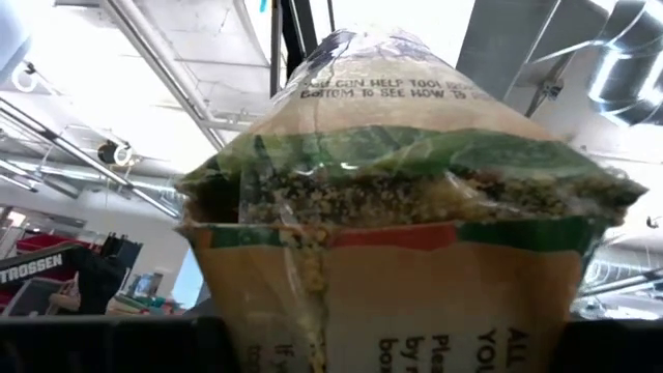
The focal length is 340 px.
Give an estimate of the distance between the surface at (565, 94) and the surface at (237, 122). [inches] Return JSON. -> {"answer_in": 117.5}
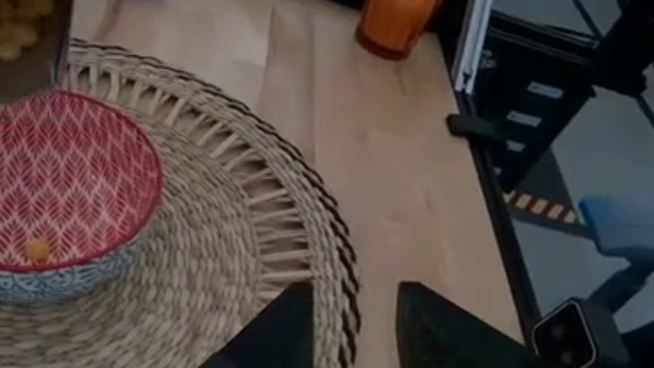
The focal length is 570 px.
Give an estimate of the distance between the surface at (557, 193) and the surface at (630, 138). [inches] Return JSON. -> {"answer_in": 31.3}
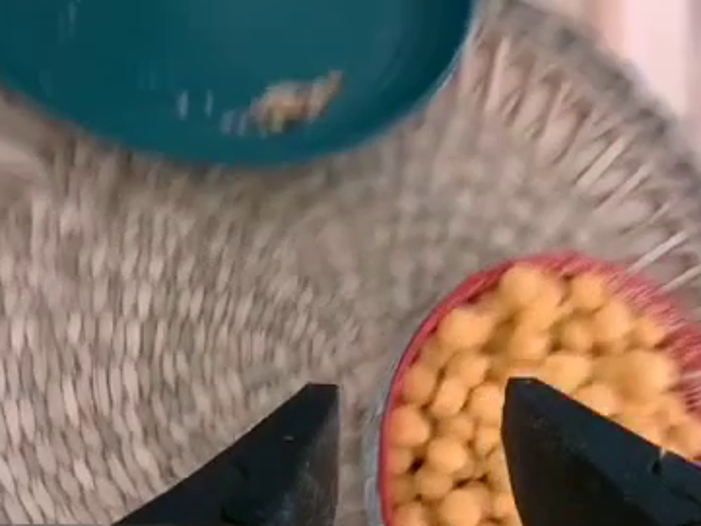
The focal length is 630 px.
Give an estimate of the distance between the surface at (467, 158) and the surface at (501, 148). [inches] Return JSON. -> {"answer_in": 0.7}
